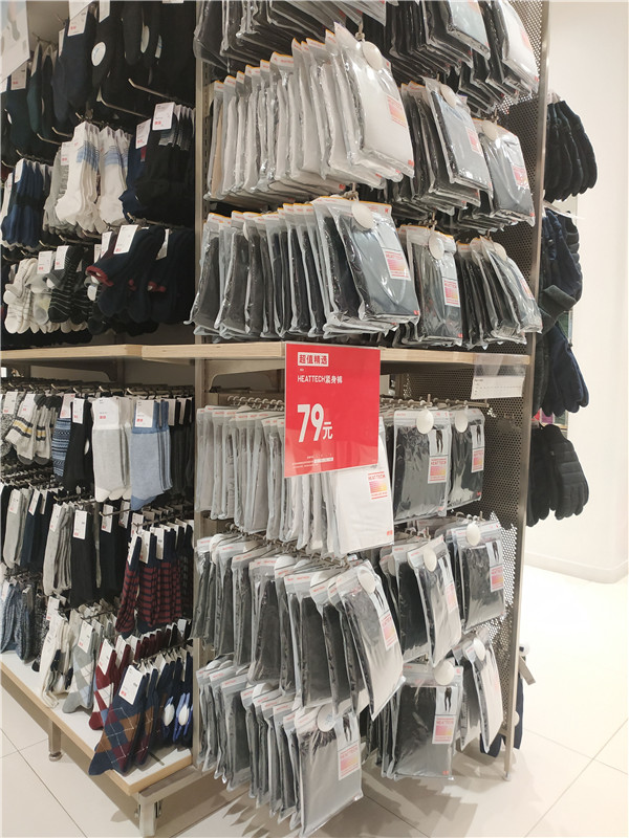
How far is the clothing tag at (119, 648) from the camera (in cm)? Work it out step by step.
Opposite edges: (121, 635), (119, 659)
True size ≈ 6.1 cm
Size in pixels = √((121 - 119)² + (659 - 635)²) = 24 px
Focal length ≈ 580 px
Depth = focal length · true size / size in pixels = 580 · 6.1 / 24 = 147.4 cm
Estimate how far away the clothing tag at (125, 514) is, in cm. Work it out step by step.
Opposite edges: (125, 500), (124, 528)
True size ≈ 8.2 cm
Size in pixels = √((125 - 124)² + (528 - 500)²) = 28 px
Depth = focal length · true size / size in pixels = 580 · 8.2 / 28 = 169.9 cm
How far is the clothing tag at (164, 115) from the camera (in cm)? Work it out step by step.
Opposite edges: (165, 102), (160, 131)
True size ≈ 7.0 cm
Size in pixels = √((165 - 160)² + (131 - 102)²) = 29 px
Depth = focal length · true size / size in pixels = 580 · 7.0 / 29 = 140.0 cm
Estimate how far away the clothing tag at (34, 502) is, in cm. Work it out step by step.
Opposite edges: (38, 490), (30, 514)
True size ≈ 7.4 cm
Size in pixels = √((38 - 30)² + (514 - 490)²) = 25 px
Depth = focal length · true size / size in pixels = 580 · 7.4 / 25 = 171.7 cm
